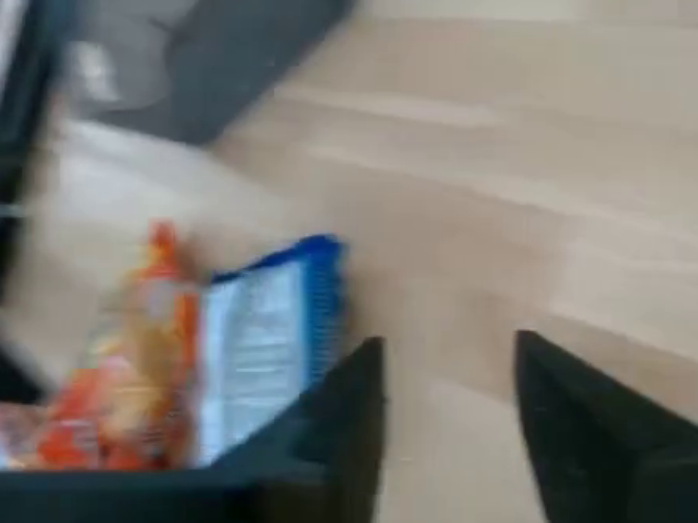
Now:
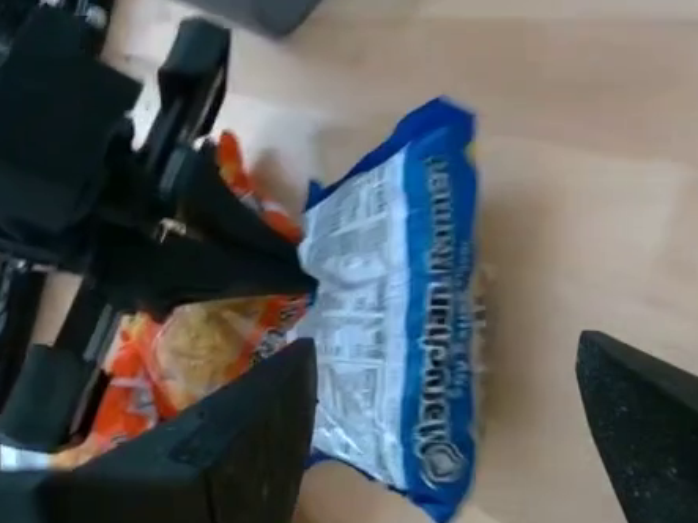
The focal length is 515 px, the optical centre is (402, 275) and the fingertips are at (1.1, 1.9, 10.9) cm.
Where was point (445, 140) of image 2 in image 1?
[324, 262]
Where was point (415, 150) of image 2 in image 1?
[304, 264]
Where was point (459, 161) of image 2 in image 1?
[332, 275]
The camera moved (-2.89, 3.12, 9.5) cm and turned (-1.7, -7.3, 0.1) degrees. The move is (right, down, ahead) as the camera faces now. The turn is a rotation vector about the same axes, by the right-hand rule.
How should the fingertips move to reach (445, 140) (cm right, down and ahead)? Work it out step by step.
Match in image 1: (324, 262)
Lens distortion: small
Corrected for the turn = (324, 262) rotated by (1.7, 7.3, -0.1) degrees = (390, 247)
Shift in y = 247 - 140 = 107 px
Pixels from centre = 247 - 275 = -28 px
Depth = (focal length × move down - pixels from centre × move ahead) / shift = (515 × 3.12 - (-28) × 9.5) / 107 = (1606.8 - (-266)) / 107 = 1872.8 / 107 = 17.5 cm
Right of the camera = (x - centre x) × depth / focal length = (445 - 402) × 17.5 / 515 = 1.5 cm
Down from the camera = (y - centre y) × depth / focal length = (140 - 275) × 17.5 / 515 = -4.6 cm
From the fingertips = (right, down, depth) - fingertips = (1.5, -4.6, 17.5) - (1.1, 1.9, 10.9) = (0.4, -6.5, 6.6) cm
Between the fingers? no
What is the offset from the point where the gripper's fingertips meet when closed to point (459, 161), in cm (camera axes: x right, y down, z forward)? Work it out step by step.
Match in image 1: (332, 275)
Lens distortion: small
Corrected for the turn = (332, 275) rotated by (1.7, 7.3, -0.1) degrees = (398, 260)
Shift in y = 260 - 161 = 99 px
Pixels from centre = 260 - 275 = -15 px
Depth = (focal length × move down - pixels from centre × move ahead) / shift = (515 × 3.12 - (-15) × 9.5) / 99 = (1606.8 - (-142.5)) / 99 = 1749.3 / 99 = 17.7 cm
Right of the camera = (x - centre x) × depth / focal length = (459 - 402) × 17.7 / 515 = 2.0 cm
Down from the camera = (y - centre y) × depth / focal length = (161 - 275) × 17.7 / 515 = -3.9 cm
From the fingertips = (right, down, depth) - fingertips = (2.0, -3.9, 17.7) - (1.1, 1.9, 10.9) = (0.9, -5.8, 6.8) cm
Between the fingers? no
